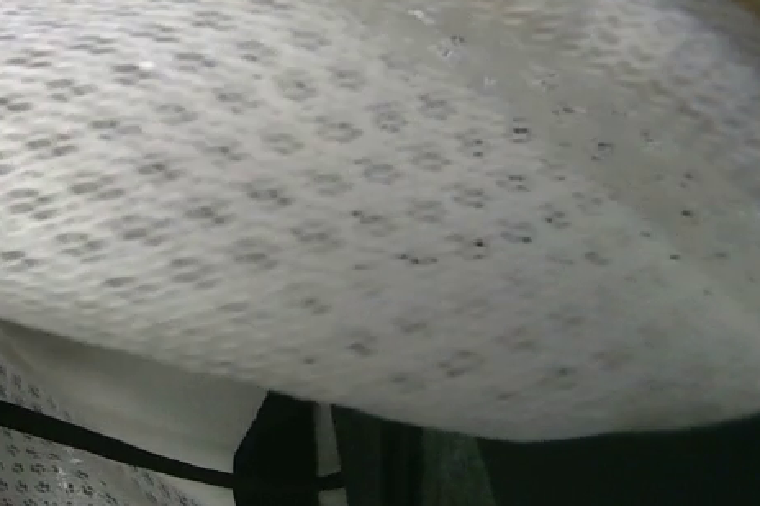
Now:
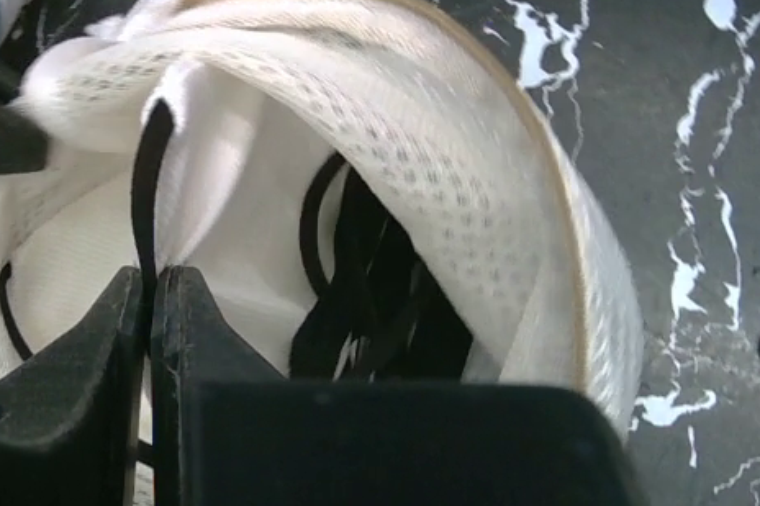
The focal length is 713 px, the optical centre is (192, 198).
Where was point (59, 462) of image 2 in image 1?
on the gripper
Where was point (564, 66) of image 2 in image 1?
out of view
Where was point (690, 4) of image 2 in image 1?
out of view
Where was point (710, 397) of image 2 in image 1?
out of view
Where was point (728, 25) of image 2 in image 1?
out of view
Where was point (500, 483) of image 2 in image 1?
on the gripper
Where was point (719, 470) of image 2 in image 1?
out of view
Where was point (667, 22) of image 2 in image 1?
out of view
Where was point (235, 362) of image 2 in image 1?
on the gripper
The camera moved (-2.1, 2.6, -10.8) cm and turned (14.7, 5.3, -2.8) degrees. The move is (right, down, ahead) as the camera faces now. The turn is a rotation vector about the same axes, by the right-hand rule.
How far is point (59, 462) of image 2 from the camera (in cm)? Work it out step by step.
In image 1: it moves with the camera, so can't triangulate
Depth ≈ 5.0 cm
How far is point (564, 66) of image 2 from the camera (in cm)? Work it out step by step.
In image 1: out of view, so can't triangulate
Depth ≈ 25.5 cm
